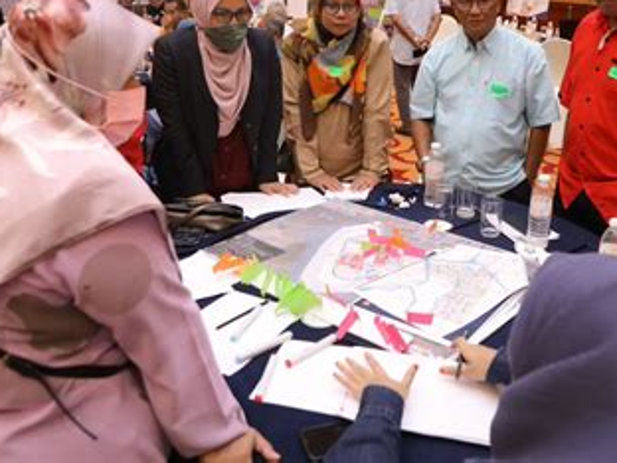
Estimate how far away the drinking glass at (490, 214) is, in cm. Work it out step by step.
Opposite edges: (492, 194), (489, 238)
True size ≈ 13.4 cm
Apparent size = √((492 - 489)² + (238 - 194)²) = 44 px
Focal length ≈ 590 px
Depth = focal length × true size / apparent size = 590 × 13.4 / 44 = 179.7 cm
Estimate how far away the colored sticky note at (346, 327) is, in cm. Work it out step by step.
Opposite edges: (355, 310), (335, 341)
True size ≈ 8.2 cm
Apparent size = √((355 - 335)² + (341 - 310)²) = 37 px
Depth = focal length × true size / apparent size = 590 × 8.2 / 37 = 130.8 cm
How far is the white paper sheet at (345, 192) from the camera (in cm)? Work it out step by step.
Opposite edges: (323, 190), (368, 195)
True size ≈ 16.0 cm
Apparent size = √((368 - 323)² + (195 - 190)²) = 45 px
Depth = focal length × true size / apparent size = 590 × 16.0 / 45 = 209.8 cm
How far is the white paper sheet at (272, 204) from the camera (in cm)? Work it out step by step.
Opposite edges: (224, 203), (324, 196)
True size ≈ 34.6 cm
Apparent size = √((324 - 224)² + (203 - 196)²) = 100 px
Depth = focal length × true size / apparent size = 590 × 34.6 / 100 = 204.1 cm
